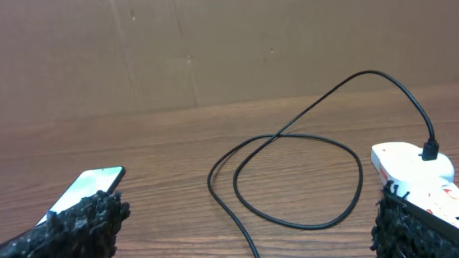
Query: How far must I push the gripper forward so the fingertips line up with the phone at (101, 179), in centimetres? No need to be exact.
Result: Approx. 26 centimetres.
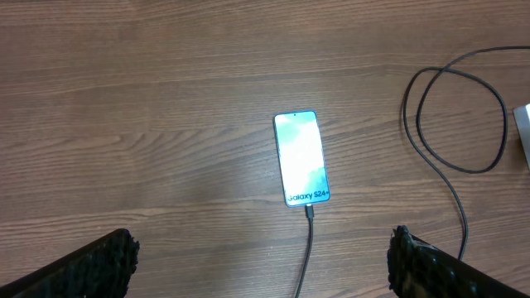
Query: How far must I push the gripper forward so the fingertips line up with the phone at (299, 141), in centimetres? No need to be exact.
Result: Approx. 35 centimetres.
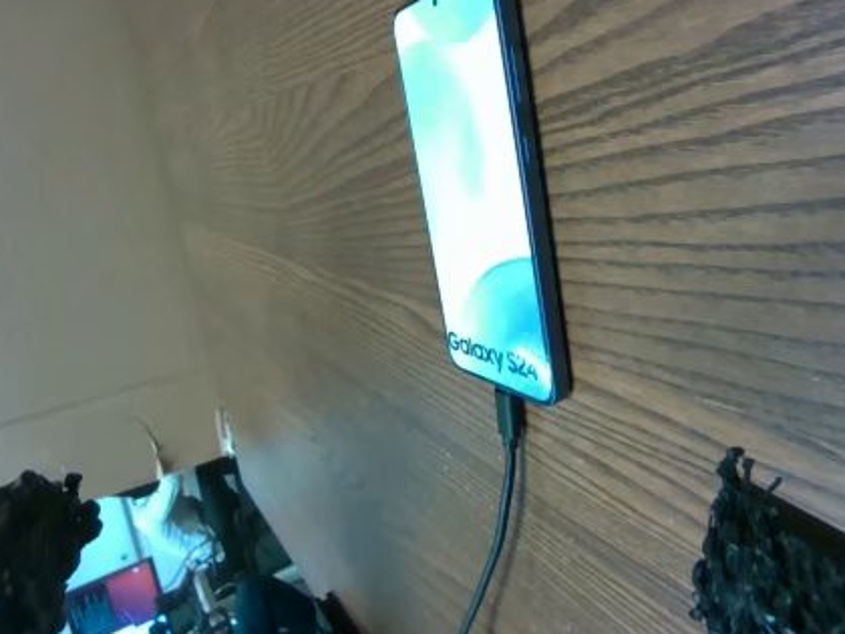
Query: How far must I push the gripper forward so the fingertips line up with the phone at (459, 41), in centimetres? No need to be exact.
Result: Approx. 18 centimetres.
